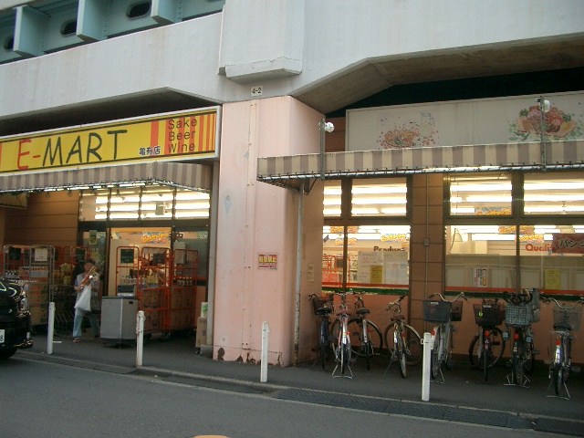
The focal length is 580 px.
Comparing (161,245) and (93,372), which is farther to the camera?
(161,245)

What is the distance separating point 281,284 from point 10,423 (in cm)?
515

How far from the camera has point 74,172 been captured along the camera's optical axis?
12.0 meters

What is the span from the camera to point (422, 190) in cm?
1205

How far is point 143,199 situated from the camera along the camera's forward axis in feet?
51.8

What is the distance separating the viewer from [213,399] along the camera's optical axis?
8.36m

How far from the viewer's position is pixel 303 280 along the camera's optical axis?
11211 millimetres

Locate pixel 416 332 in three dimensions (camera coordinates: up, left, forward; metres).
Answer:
(-2.07, -2.27, 10.65)

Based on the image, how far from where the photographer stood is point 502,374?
34.1 ft

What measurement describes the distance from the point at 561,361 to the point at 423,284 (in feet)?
11.9

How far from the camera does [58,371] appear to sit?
998 cm

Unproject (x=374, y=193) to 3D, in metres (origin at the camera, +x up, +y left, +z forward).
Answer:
(0.54, -1.79, 12.65)

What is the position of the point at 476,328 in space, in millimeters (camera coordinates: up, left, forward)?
(-2135, -3588, 11328)

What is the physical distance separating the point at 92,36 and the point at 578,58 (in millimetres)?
10947

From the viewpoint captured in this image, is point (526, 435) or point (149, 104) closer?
point (526, 435)

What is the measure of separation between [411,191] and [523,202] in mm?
2203

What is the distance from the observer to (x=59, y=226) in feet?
57.6

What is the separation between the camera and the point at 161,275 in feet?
45.1

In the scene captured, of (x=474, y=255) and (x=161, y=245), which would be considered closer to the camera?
(x=474, y=255)

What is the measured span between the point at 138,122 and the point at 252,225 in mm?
3754

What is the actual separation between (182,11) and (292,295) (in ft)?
23.7

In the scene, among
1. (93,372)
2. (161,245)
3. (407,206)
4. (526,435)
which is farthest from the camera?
(161,245)

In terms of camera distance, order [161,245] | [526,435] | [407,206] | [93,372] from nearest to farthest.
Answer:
[526,435], [93,372], [407,206], [161,245]
